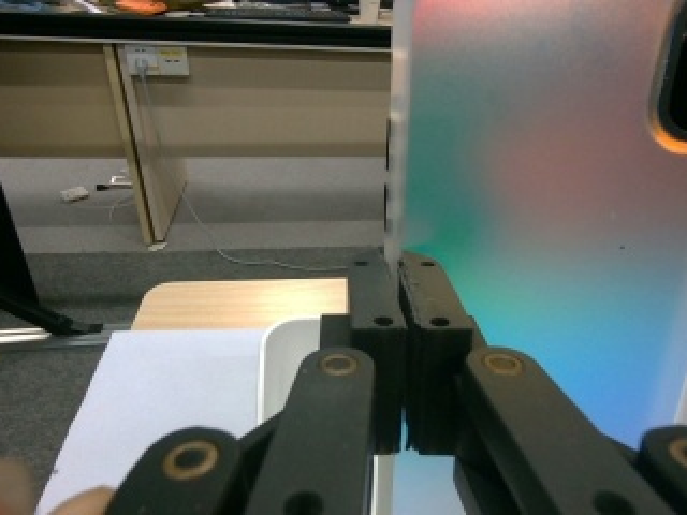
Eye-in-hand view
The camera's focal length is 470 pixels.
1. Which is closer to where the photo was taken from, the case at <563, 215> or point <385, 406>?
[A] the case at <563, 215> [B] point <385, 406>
[B] point <385, 406>
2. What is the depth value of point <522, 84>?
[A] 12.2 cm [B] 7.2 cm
[A] 12.2 cm
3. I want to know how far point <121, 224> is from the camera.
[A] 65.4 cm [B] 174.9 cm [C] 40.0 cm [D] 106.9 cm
[B] 174.9 cm
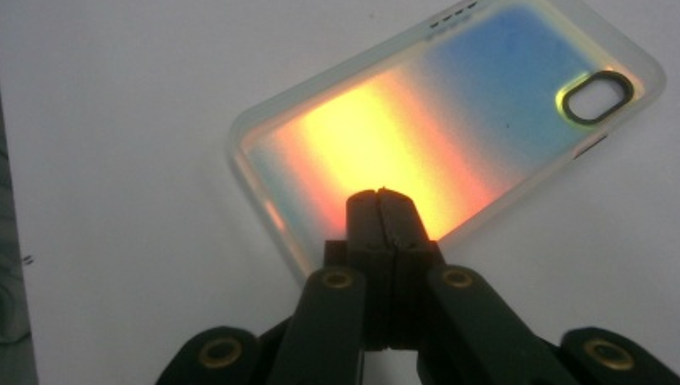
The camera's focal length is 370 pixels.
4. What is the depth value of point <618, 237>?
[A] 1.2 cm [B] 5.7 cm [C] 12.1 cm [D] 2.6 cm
[C] 12.1 cm
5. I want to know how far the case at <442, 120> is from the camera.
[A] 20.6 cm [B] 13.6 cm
[B] 13.6 cm
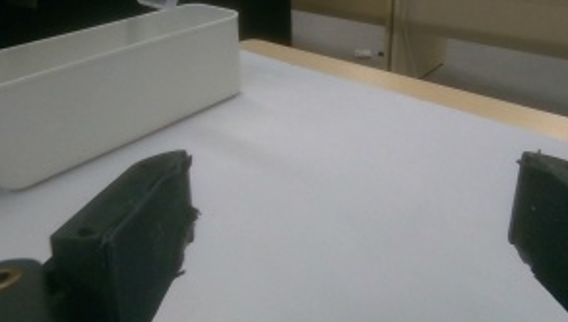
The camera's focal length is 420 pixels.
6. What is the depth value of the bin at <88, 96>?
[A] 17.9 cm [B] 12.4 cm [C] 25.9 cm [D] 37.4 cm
[D] 37.4 cm
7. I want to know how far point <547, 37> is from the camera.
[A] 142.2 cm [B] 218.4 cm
[A] 142.2 cm
